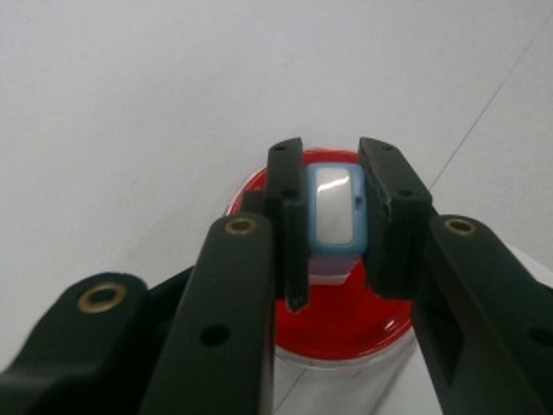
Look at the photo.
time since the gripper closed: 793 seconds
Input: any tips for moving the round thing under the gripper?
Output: hold it by its outer rim and keep it level, in case there's something in it.
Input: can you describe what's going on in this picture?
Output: a dark gripper is holding a small light blue and white object between its fingers. below it there's a round red dish with a clear rim, sitting on a pale surface with a thin dark line across it.
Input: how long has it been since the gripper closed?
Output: it's been 793 seconds since the gripper closed.
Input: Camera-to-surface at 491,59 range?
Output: 17.5cm
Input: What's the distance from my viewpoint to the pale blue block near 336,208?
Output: 9.9cm
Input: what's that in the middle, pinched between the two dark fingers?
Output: a small light blue block with a white top
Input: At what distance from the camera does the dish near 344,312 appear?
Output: 12.2cm
